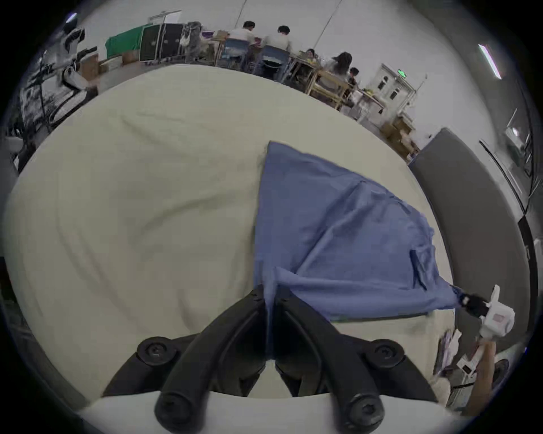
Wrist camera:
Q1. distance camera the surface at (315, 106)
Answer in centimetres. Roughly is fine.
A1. 73

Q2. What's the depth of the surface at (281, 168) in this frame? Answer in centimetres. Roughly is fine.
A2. 25

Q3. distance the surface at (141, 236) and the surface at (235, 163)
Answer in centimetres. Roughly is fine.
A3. 21

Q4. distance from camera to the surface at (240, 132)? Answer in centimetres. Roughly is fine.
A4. 35

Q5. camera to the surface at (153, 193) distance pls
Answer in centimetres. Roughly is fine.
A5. 20

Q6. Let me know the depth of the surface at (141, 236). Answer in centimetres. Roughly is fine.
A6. 17

